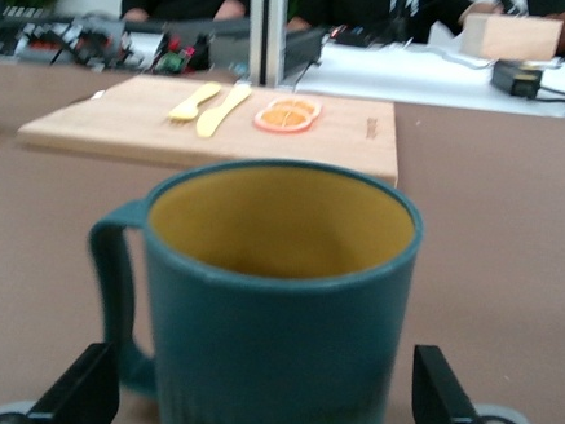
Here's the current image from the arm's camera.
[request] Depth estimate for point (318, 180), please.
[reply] Estimated at 176 mm.
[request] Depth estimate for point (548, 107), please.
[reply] Estimated at 728 mm.
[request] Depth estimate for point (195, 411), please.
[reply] Estimated at 135 mm.
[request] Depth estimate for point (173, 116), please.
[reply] Estimated at 472 mm.
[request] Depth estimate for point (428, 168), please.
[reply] Estimated at 450 mm.
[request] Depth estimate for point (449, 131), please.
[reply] Estimated at 562 mm.
